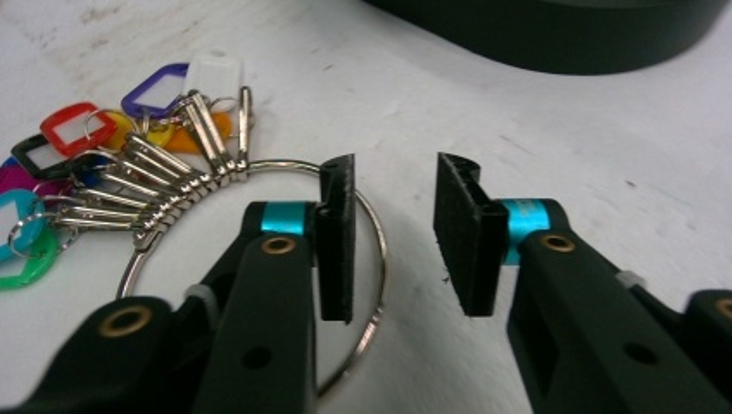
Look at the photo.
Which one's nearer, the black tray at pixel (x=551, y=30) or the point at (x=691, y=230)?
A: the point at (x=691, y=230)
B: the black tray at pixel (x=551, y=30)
A
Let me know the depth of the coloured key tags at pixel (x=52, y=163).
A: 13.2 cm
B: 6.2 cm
A
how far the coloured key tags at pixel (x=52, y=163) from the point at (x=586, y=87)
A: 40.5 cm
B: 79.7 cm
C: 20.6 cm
C
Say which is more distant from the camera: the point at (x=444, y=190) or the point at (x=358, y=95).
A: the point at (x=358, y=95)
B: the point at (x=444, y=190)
A
